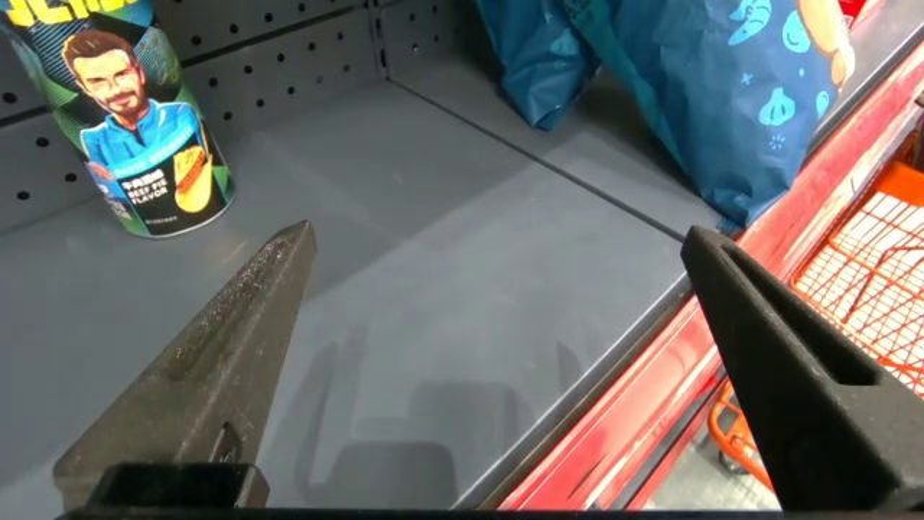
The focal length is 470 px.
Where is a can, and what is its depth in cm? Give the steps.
Location: (91, 45)
Opposite edges: (64, 134), (179, 68)
Span in the image = sqrt((179 - 64)**2 + (134 - 68)**2) = 133 px
Real span ~ 6.7 cm
Depth = focal length * real span / span in the image = 470 * 6.7 / 133 = 23.7 cm
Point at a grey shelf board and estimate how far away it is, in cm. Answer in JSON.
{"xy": [493, 275], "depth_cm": 26.0}
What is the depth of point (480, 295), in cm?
25.1
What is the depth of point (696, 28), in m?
0.263
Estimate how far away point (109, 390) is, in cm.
21.7
